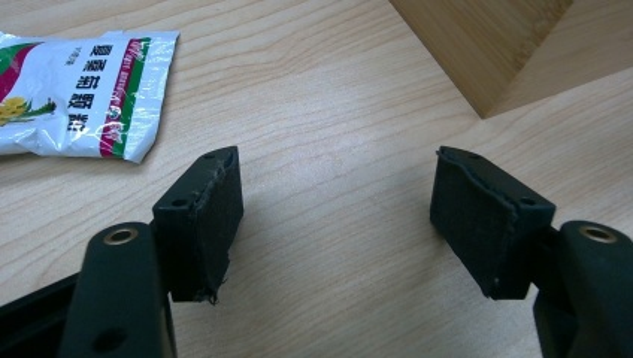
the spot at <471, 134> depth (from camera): 119 mm
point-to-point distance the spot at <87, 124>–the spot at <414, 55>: 124 mm
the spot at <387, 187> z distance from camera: 109 mm
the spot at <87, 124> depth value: 106 mm
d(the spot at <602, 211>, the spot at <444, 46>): 80 mm
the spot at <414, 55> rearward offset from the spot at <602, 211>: 27 mm
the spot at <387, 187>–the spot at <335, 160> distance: 20 mm
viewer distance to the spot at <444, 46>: 126 mm
